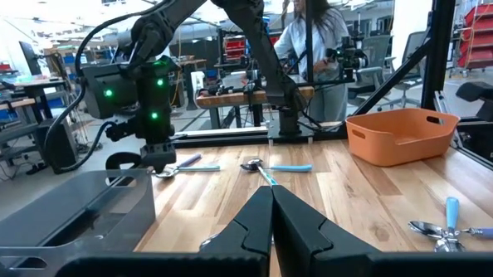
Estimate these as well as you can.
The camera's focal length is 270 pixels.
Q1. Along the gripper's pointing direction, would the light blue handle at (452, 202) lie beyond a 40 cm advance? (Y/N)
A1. N

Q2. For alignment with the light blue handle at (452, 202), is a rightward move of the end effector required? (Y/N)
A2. Y

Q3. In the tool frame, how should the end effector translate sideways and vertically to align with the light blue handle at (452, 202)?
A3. 28.7 cm to the right and 14.8 cm down

